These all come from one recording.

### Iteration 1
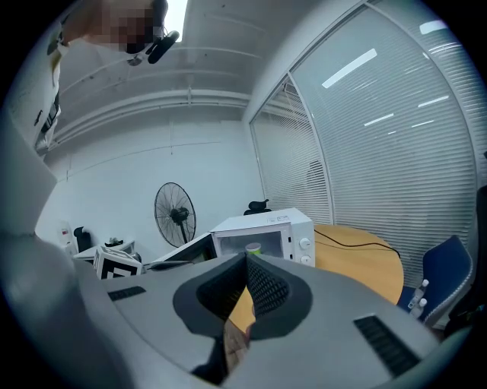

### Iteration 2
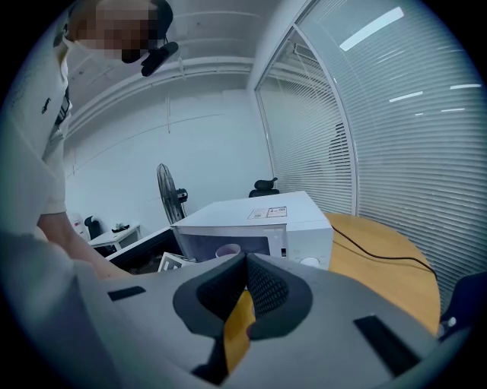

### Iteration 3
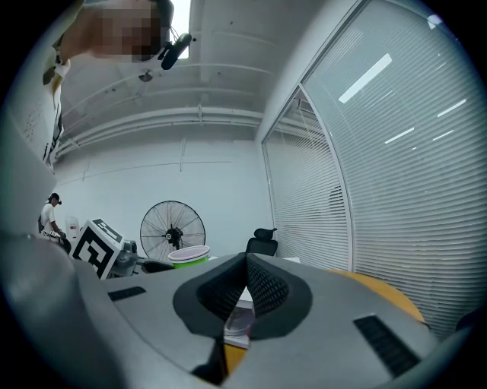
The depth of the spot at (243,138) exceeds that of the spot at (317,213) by 1.3 meters.
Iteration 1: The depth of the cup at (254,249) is 0.5 meters.
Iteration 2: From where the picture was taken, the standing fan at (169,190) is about 1.2 meters away.
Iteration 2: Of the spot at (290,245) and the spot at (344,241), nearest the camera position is the spot at (290,245).
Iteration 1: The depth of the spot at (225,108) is 2.1 meters.
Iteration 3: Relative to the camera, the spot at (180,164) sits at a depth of 1.8 meters.
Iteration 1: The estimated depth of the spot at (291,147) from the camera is 1.2 meters.
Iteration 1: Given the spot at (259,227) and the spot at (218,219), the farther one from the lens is the spot at (218,219).
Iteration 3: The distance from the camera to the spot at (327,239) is 0.8 meters.
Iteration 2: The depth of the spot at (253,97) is 1.5 meters.
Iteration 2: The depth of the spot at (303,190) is 1.1 meters.
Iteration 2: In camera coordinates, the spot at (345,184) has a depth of 0.7 meters.
